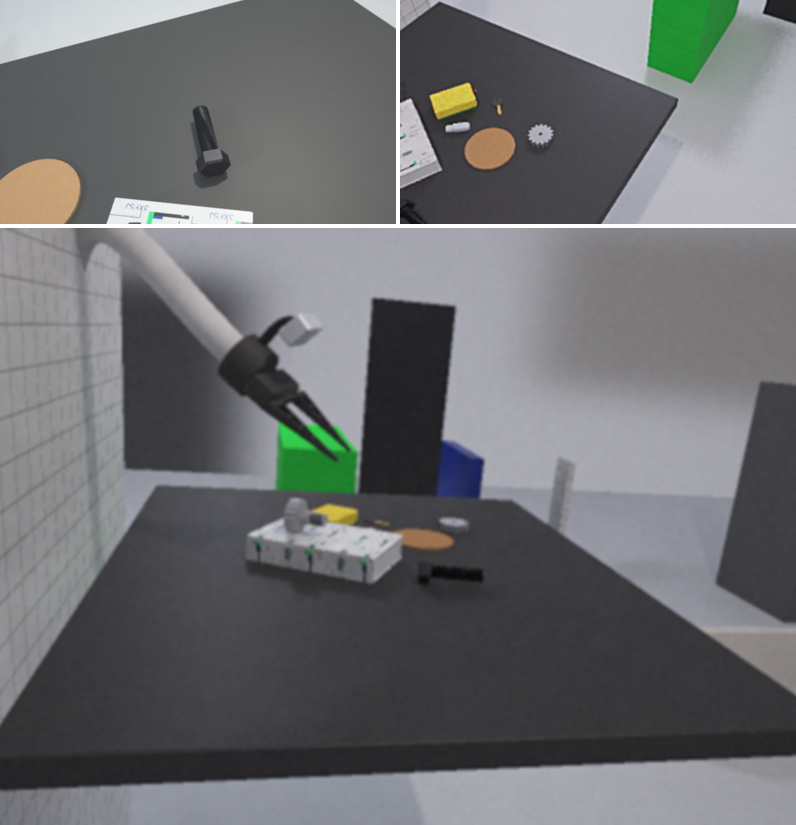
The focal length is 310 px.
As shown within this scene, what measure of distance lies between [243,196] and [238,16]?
0.34 metres

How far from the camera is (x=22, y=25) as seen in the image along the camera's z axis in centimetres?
217.5

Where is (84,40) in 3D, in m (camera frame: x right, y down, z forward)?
(-0.738, -0.468, 2.000)

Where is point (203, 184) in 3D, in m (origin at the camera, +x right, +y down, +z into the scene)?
(0.006, 0.078, 0.329)

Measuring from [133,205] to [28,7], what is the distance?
254.2 cm

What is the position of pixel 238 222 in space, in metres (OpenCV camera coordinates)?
(0.035, 0.095, 0.265)

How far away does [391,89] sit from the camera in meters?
0.40

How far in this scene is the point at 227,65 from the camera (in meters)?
0.45

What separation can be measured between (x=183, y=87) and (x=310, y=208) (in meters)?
0.22

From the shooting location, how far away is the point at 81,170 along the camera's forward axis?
35.1 centimetres

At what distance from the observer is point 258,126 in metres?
0.38

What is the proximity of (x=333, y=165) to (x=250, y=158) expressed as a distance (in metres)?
0.09

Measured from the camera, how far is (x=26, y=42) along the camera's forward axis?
2.02 meters

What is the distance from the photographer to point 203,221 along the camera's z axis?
0.27m

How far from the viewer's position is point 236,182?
0.33 metres

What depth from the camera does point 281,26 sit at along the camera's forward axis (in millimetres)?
510
